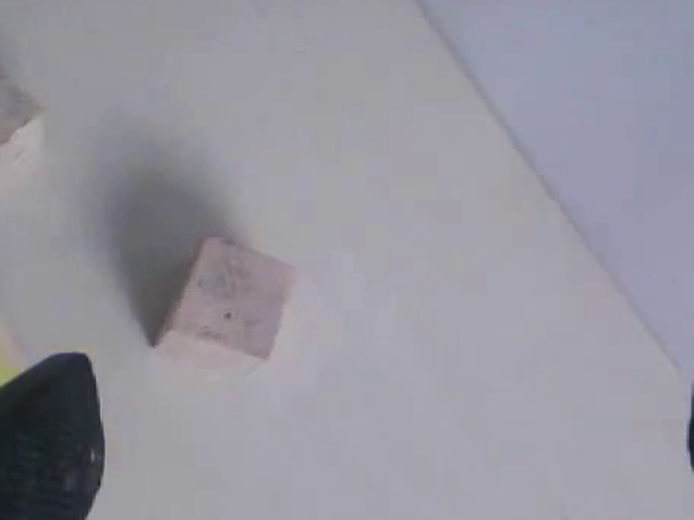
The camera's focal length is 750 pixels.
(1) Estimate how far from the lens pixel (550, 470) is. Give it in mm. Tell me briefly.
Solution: Approximately 467 mm.
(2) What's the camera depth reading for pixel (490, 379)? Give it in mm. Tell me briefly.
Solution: Its depth is about 470 mm.
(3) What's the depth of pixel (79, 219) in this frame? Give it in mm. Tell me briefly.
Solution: I'd estimate 408 mm.
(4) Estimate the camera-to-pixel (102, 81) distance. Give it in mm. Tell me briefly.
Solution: Its depth is about 434 mm.
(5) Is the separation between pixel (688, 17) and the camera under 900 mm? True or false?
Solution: True.
